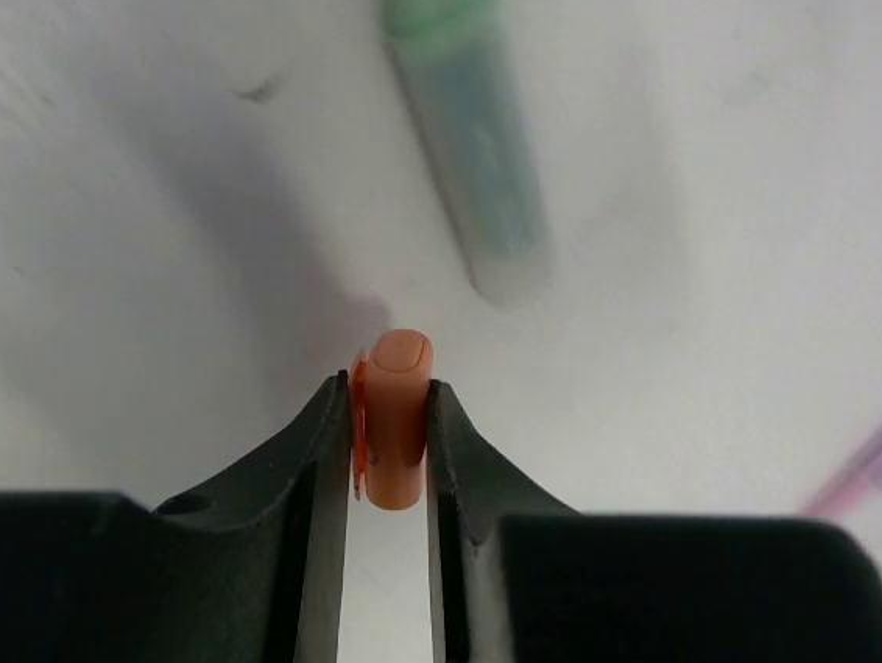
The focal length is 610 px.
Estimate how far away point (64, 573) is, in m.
0.031
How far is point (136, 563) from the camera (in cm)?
3.2
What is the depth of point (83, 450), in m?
0.152
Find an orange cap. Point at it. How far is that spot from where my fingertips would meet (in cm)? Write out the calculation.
Where the fingertips would meet: pixel (392, 393), depth ≈ 14.9 cm
Orange cap: pixel (390, 382), depth ≈ 12.8 cm
Ahead = object depth − fingertip depth = 12.8 − 14.9 = -2.1 cm
Right of the fingertips ≈ 0.0 cm
Down from the fingertips ≈ -0.5 cm
Distance = √(ahead² + right² + down²) = √((-2.1)² + 0.0² + (-0.5)²) = 2.2 cm
